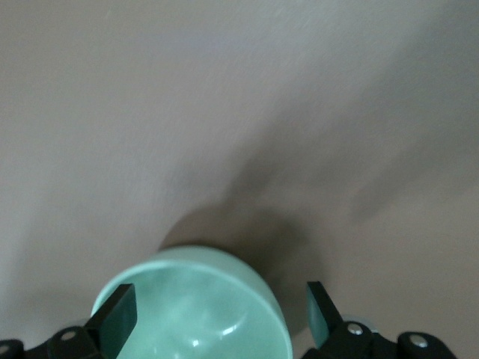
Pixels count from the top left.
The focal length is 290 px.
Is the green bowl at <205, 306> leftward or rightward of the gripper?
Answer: left
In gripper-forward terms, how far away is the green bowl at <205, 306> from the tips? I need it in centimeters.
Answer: around 5.6cm
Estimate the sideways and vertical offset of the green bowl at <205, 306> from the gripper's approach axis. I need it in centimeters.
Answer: left 1.7cm and down 4.5cm
